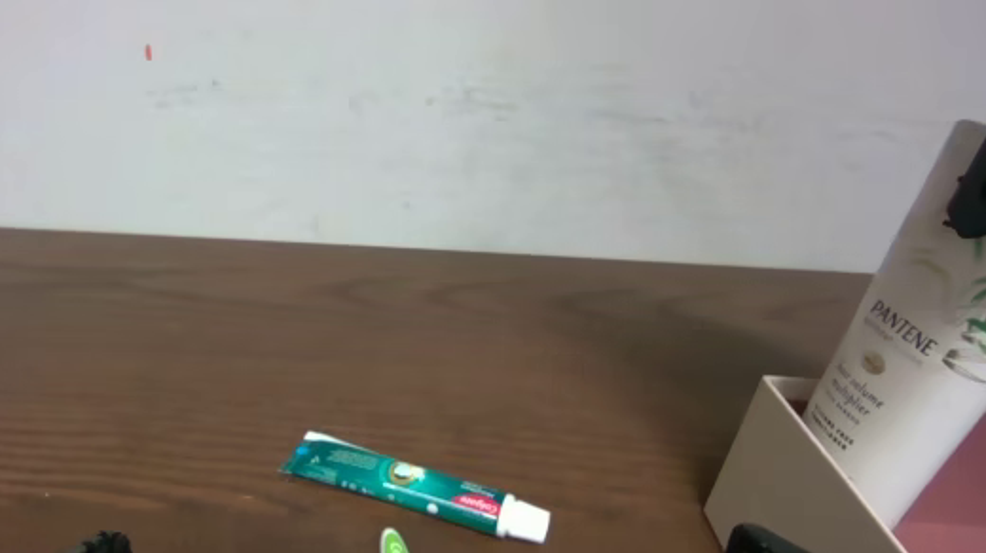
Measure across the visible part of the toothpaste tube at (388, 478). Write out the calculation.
Actual size ~ 14.0 cm
Opposite edges: (296, 451), (547, 526)
Size in the image = sqrt((547 - 296)**2 + (526 - 451)**2) = 262 px
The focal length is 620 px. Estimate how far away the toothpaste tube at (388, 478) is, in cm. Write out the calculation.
Depth = focal length * actual size / size in the image = 620 * 14.0 / 262 = 33.1 cm
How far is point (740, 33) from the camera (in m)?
0.522
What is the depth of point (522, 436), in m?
0.383
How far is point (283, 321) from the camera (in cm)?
48.1
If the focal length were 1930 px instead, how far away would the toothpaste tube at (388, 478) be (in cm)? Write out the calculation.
Depth = focal length * actual size / size in the image = 1930 * 14.0 / 262 = 103.1 cm
